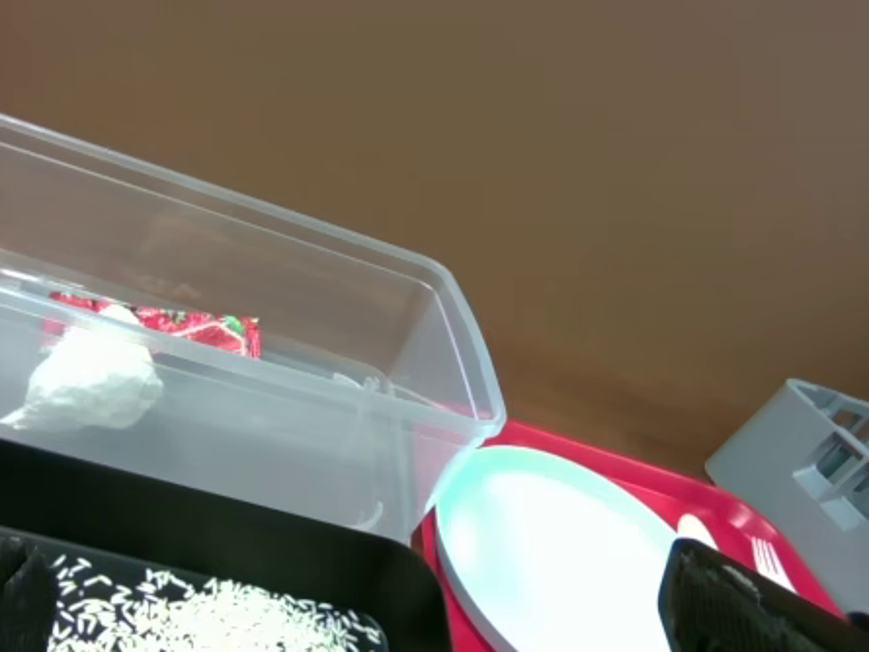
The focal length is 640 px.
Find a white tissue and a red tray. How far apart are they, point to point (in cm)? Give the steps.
White tissue: pixel (94, 385), depth ~ 25.5 cm
Red tray: pixel (676, 494), depth ~ 48.2 cm
Offset across the image ~ 36.3 cm
Depth offset = 48.2 - 25.5 = 22.7 cm
Straight-line distance = sqrt(offset across the image**2 + depth offset**2) = sqrt(36.3**2 + 22.7**2) = 42.8 cm
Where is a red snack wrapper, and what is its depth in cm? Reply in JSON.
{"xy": [221, 326], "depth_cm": 42.5}
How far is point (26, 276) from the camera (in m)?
0.41
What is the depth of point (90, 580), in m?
0.26
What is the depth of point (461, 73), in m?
0.53
